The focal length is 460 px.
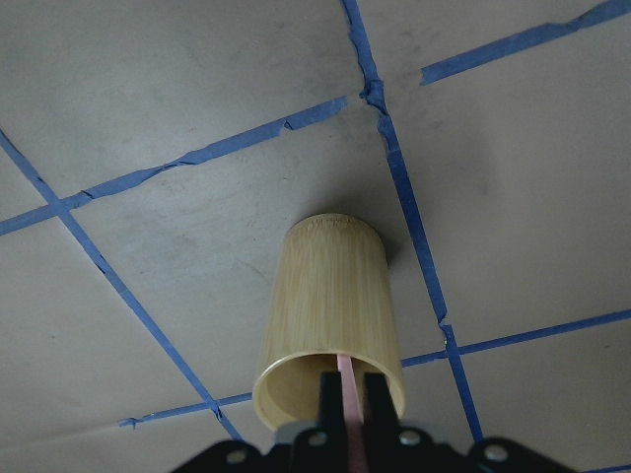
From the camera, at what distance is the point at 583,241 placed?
32.8 cm

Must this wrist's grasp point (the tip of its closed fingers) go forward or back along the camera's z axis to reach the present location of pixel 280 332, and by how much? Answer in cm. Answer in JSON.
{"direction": "forward", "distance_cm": 8.0}

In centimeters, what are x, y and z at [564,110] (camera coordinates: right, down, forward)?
(14.7, -7.4, 27.6)

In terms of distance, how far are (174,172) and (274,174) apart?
68 mm

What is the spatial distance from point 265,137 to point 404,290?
0.162m

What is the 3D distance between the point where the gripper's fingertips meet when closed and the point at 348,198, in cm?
17.7

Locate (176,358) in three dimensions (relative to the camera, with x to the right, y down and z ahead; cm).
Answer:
(-13.1, 11.4, 41.5)

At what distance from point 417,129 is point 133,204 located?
0.664 feet

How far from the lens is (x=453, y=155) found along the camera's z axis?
29.4cm

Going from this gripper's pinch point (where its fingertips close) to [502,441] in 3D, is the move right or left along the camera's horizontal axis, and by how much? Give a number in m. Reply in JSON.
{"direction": "right", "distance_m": 0.032}

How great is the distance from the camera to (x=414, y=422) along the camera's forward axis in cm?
45.2

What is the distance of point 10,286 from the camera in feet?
1.224

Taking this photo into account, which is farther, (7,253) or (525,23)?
(7,253)

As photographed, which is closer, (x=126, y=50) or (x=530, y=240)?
(x=126, y=50)

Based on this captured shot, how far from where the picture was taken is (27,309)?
387mm

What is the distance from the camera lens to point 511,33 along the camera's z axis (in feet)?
0.828

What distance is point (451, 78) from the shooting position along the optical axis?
0.267 metres

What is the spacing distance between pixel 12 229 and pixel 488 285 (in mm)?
365

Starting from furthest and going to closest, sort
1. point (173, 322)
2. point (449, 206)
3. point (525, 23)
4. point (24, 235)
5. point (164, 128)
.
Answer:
1. point (173, 322)
2. point (24, 235)
3. point (449, 206)
4. point (164, 128)
5. point (525, 23)

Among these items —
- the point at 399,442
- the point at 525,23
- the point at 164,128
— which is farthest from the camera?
the point at 164,128

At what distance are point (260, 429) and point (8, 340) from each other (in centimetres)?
25.3

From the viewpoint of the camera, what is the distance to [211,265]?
352 mm

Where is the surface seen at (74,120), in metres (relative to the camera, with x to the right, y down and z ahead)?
(-0.158, -0.072, 0.290)

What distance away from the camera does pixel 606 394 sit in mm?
421

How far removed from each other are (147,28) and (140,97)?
4.2cm

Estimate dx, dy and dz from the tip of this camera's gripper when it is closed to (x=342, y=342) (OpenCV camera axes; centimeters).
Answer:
(-0.1, -0.8, 5.9)

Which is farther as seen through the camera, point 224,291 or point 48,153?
point 224,291
